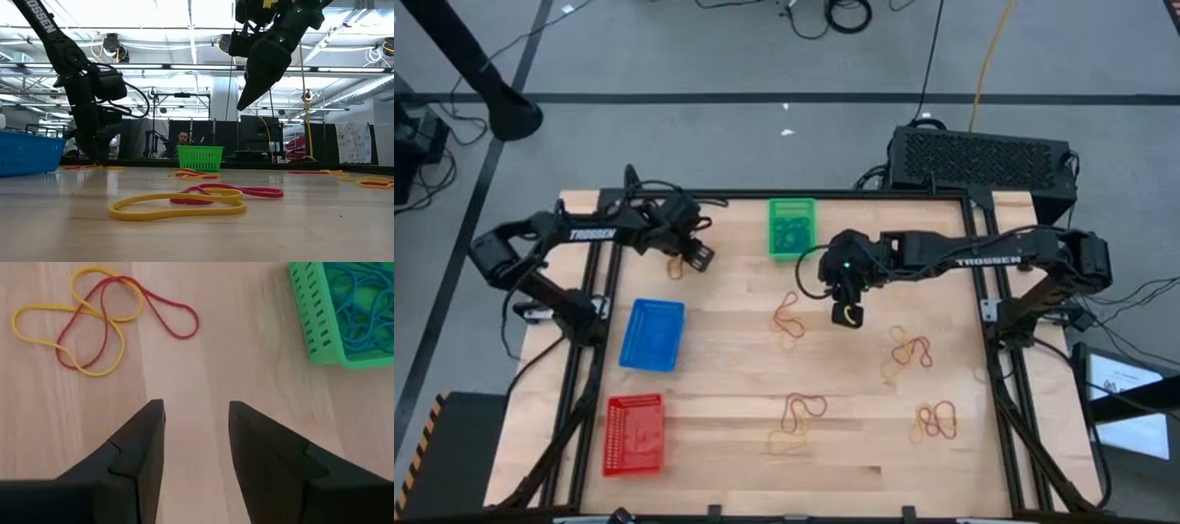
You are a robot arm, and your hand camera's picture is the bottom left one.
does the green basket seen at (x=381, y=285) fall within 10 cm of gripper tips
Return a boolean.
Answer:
false
